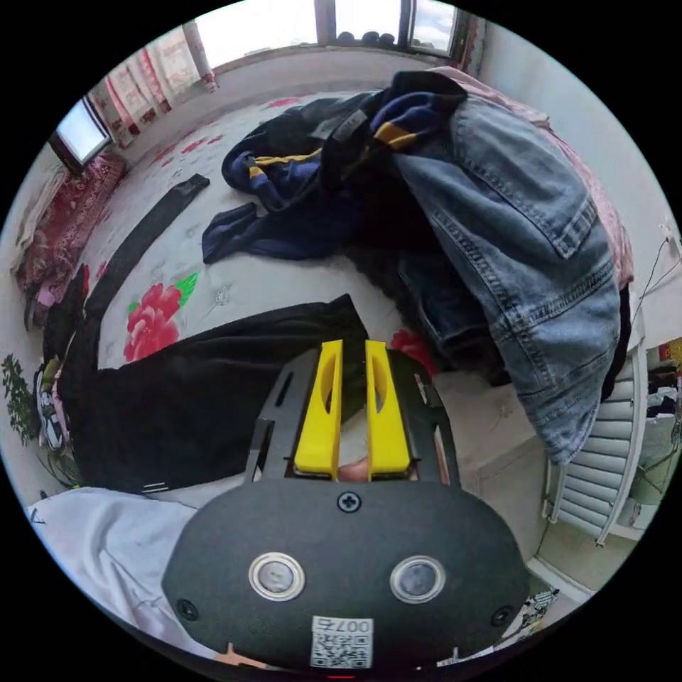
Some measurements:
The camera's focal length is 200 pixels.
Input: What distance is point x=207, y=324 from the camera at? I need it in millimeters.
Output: 289 millimeters.
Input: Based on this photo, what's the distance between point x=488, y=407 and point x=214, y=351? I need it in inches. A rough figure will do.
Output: 17 inches.
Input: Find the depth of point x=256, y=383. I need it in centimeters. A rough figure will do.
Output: 27 centimeters.
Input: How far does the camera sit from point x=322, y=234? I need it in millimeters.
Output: 277 millimeters.
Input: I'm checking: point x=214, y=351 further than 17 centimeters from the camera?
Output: Yes.
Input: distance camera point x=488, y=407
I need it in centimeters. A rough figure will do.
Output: 26 centimeters.
